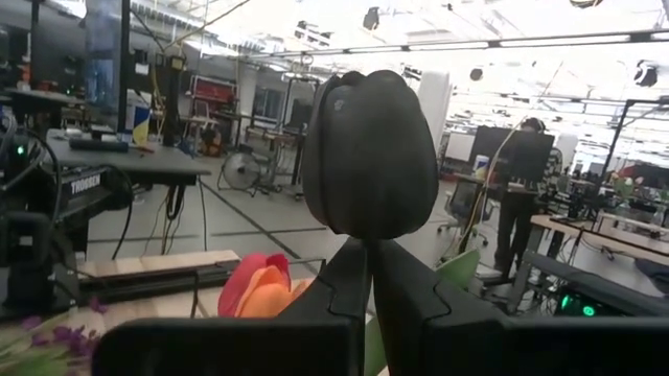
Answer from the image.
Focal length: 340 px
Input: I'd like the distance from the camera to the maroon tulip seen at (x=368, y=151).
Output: 9 cm
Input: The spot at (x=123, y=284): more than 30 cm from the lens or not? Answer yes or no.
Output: yes
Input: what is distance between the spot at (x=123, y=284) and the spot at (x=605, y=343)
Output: 76 cm
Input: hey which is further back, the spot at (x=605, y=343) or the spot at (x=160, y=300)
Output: the spot at (x=160, y=300)
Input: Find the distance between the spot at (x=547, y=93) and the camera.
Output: 457 cm
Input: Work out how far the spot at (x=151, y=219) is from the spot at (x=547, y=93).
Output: 504 cm
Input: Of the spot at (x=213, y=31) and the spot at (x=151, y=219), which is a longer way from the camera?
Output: the spot at (x=213, y=31)
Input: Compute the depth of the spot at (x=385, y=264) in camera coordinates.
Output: 8 cm
